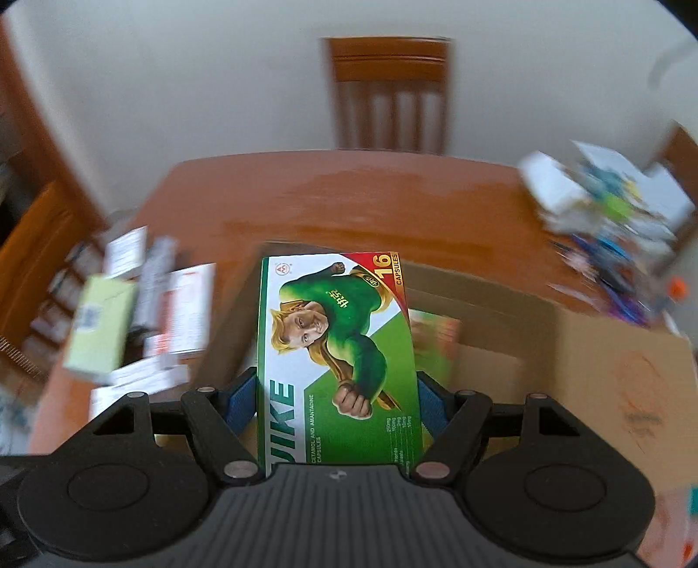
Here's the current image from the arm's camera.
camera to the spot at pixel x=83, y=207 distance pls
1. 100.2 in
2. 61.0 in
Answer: 2. 61.0 in
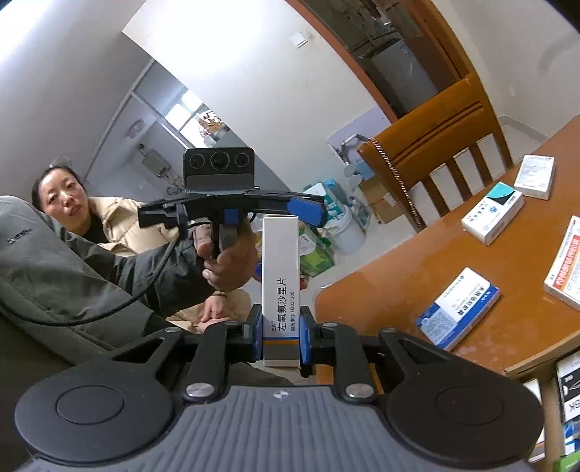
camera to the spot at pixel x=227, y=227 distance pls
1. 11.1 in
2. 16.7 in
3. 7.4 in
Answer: 1. 11.1 in
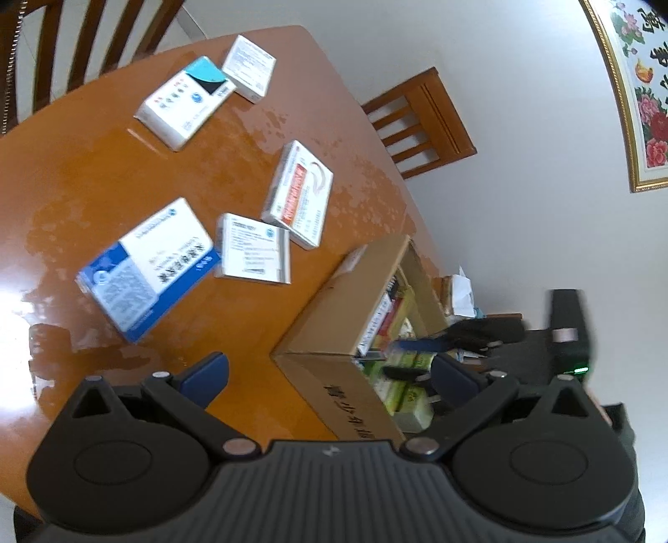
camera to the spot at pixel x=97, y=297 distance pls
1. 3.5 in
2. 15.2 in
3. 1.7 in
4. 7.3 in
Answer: 4. 7.3 in
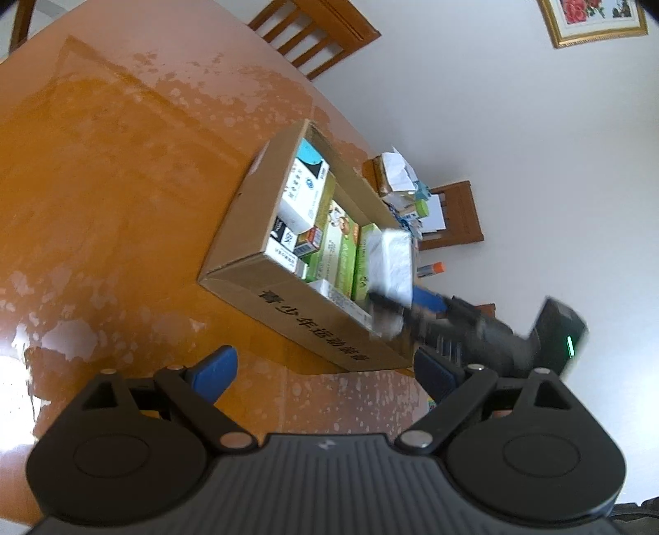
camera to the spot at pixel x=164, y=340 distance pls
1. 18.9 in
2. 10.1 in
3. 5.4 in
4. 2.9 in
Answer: 2. 10.1 in
